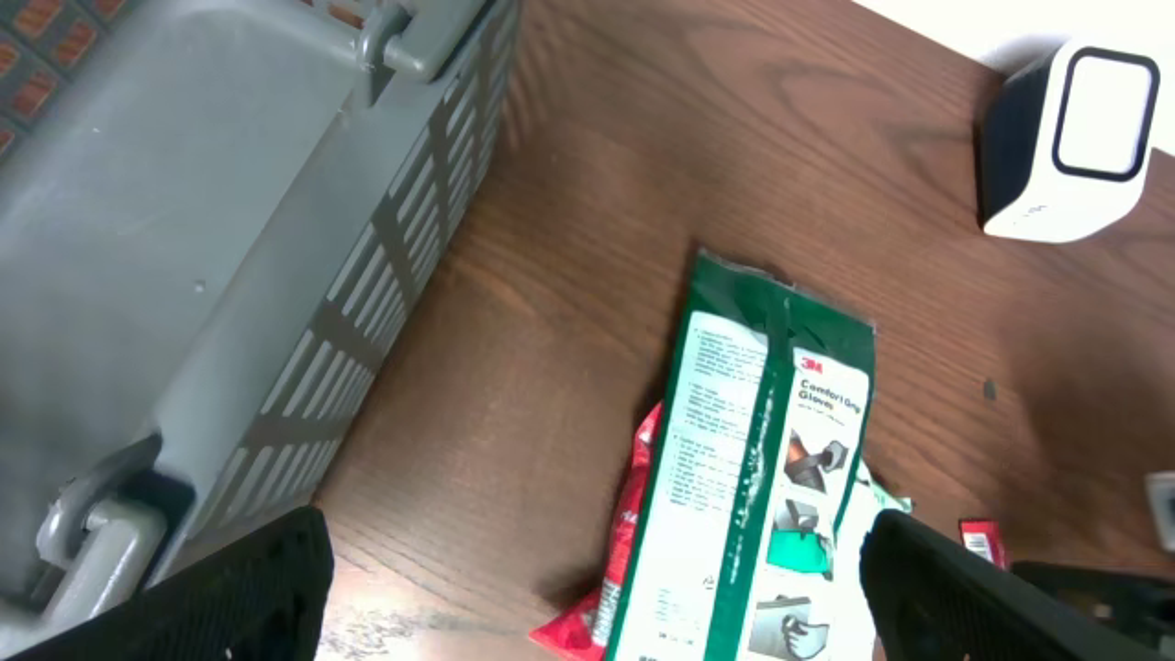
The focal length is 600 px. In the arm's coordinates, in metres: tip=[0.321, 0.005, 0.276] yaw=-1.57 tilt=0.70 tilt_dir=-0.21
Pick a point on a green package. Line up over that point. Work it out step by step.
Green package: pixel (727, 595)
Going straight down, the gripper lands at: (507, 486)
Gap right in the image: about 0.121 m
Gap up in the image: about -0.057 m
Image right, in the arm's axes = (cos(yaw), sin(yaw)) = (cos(-1.57), sin(-1.57)) = (0.001, -1.000)
Image up, in the arm's axes = (-sin(yaw), cos(yaw)) = (1.000, 0.001)
Move = gap right * image right + gap up * image up = 0.121 * (0.001, -1.000) + (-0.057) * (1.000, 0.001) = (-0.057, -0.121) m
Target = tip + move = (0.321, 0.005) + (-0.057, -0.121) = (0.264, -0.116) m
Length of the move = sqrt((-0.057)^2 + (-0.121)^2) = 0.134 m
Lined up before the move (within 0.02 m)? 0.134 >= 0.02, so no
